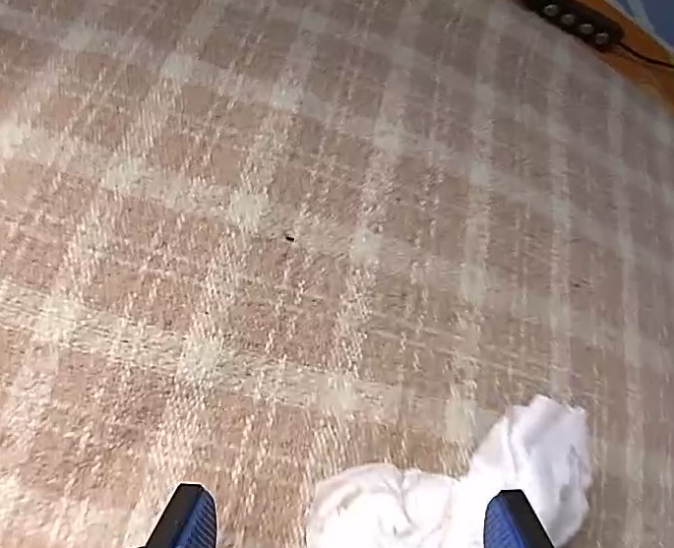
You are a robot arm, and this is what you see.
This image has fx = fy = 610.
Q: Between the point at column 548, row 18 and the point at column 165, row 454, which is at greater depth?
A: point at column 548, row 18
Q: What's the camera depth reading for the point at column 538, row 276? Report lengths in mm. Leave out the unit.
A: 216
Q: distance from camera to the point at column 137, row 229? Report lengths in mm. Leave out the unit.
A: 164
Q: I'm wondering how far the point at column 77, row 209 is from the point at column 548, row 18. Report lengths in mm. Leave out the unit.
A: 287
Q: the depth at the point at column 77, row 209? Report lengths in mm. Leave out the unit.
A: 159
